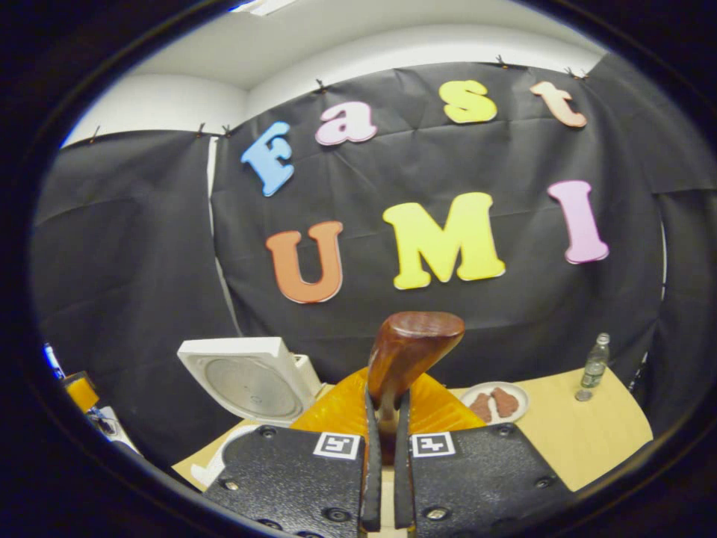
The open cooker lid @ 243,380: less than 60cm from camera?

yes

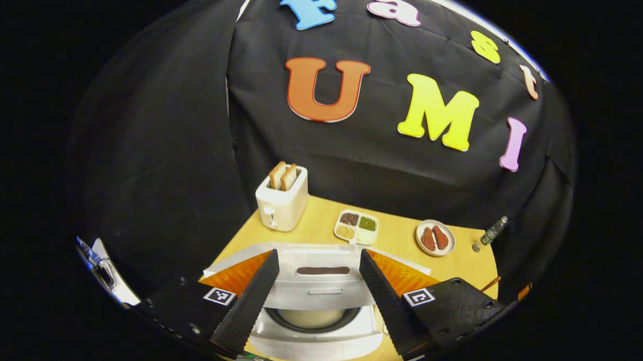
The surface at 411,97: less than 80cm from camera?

yes

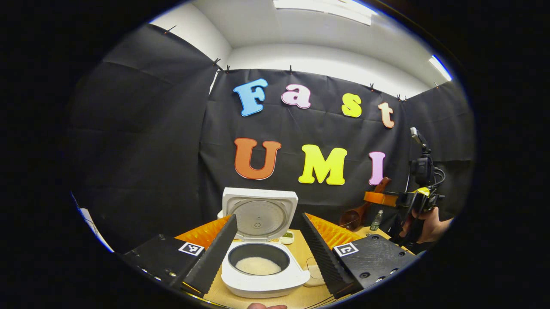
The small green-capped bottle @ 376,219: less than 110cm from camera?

yes

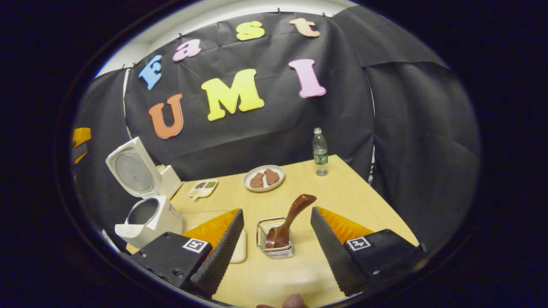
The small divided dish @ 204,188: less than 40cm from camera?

no

